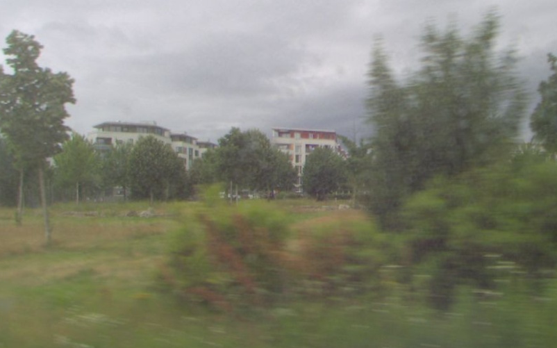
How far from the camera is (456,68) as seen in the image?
33.3 ft

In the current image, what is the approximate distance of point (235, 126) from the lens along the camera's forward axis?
4538cm

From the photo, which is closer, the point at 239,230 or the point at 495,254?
the point at 495,254

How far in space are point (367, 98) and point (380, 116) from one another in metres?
0.36

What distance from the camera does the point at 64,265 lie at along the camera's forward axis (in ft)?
43.5

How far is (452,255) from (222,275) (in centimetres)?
262

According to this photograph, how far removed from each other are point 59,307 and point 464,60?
6.29 meters

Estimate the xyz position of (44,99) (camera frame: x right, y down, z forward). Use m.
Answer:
(-6.39, -1.96, 19.76)

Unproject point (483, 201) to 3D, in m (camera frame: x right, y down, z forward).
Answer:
(2.55, 0.32, 8.27)

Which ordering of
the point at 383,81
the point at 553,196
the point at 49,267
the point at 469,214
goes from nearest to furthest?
the point at 469,214 < the point at 553,196 < the point at 383,81 < the point at 49,267

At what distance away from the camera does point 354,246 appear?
812cm

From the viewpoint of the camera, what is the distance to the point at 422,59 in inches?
393

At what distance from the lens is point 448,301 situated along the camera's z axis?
24.3 ft

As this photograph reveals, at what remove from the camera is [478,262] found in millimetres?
7569

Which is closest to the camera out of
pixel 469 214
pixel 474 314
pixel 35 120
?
pixel 474 314

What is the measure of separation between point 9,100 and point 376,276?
51.6ft

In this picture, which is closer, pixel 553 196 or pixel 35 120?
pixel 553 196

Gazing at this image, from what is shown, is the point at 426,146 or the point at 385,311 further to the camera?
the point at 426,146

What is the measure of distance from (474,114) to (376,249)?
3040mm

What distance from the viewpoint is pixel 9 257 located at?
1539 cm

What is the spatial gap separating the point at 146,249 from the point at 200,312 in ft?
32.7

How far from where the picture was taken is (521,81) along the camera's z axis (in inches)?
377

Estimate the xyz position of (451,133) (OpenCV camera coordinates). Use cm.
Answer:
(238, -54, 917)
